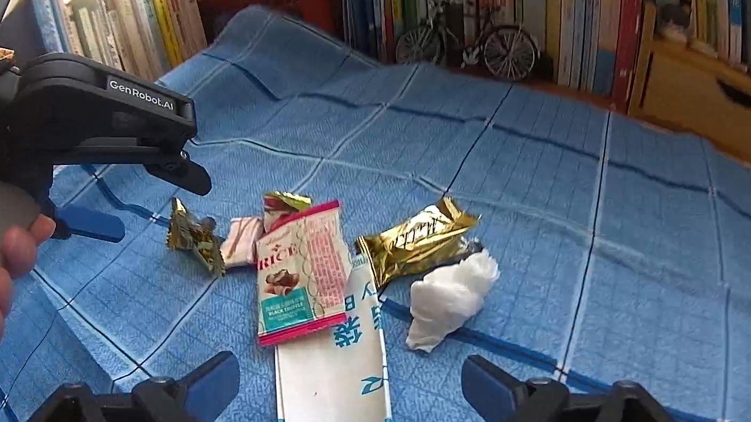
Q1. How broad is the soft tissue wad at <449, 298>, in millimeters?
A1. 31 mm

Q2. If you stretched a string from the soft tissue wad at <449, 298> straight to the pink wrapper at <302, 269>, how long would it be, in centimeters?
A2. 8.4 cm

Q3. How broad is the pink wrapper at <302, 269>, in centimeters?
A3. 5.6 cm

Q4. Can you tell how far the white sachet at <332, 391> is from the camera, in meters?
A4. 0.189 m

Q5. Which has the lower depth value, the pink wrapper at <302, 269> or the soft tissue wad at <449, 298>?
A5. the soft tissue wad

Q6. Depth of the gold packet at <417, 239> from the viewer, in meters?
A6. 0.225 m

